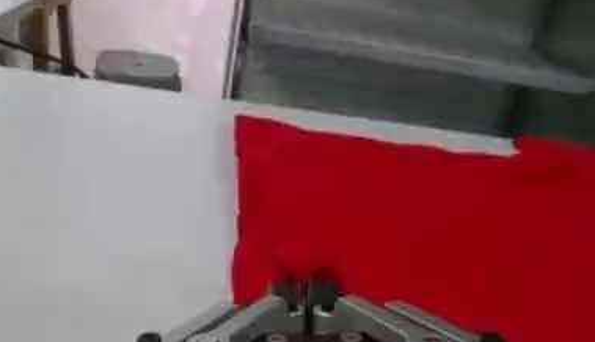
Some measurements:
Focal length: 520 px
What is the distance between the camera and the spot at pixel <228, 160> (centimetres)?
43 cm
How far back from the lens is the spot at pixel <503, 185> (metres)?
0.48 m
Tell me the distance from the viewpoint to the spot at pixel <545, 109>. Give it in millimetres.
1574 mm
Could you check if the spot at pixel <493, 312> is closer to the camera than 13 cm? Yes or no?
no
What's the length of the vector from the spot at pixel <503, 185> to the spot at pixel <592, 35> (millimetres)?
1175 mm
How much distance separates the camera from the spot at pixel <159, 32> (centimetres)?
177 cm
